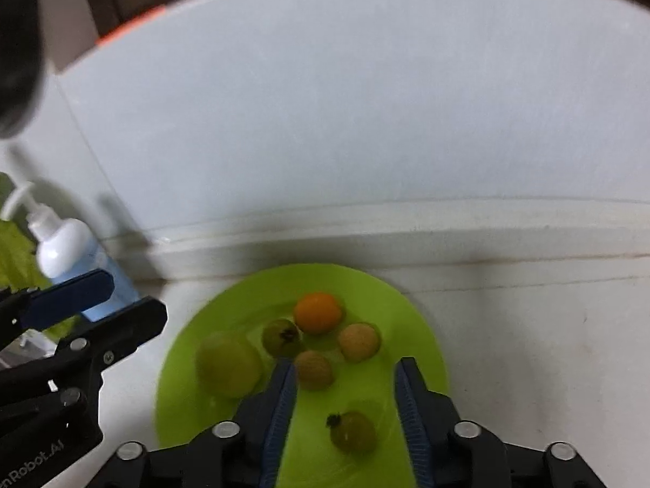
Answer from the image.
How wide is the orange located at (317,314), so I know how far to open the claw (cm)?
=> 4 centimeters
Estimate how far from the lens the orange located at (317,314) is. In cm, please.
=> 25 centimeters
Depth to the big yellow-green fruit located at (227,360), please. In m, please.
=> 0.21 meters
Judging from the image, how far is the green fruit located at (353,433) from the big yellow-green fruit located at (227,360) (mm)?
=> 96 millimeters
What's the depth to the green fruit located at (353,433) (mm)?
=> 190 millimeters
